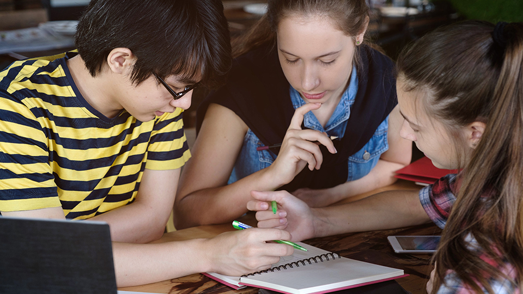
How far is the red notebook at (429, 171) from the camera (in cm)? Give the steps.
Opposite edges: (394, 176), (457, 170)
Actual size ≈ 19.9 cm
Apparent size = √((457 − 394)² + (176 − 170)²) = 63 px
Focal length ≈ 450 px
Distance = focal length × actual size / apparent size = 450 × 19.9 / 63 = 142.1 cm
